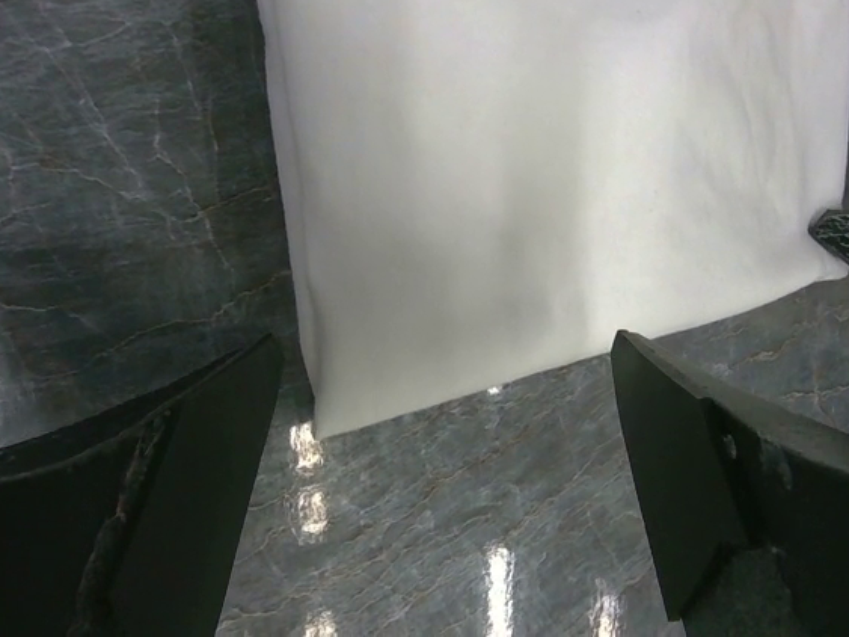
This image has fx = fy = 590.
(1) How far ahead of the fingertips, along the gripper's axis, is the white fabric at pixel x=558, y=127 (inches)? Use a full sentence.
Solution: In the gripper's forward direction, the gap from the tips to the white fabric at pixel x=558, y=127 measures 2.3 in.
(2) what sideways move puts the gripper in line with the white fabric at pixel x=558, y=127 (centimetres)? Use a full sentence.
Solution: The lateral shift required before the jaws line up with the white fabric at pixel x=558, y=127 is 3.3 cm right.
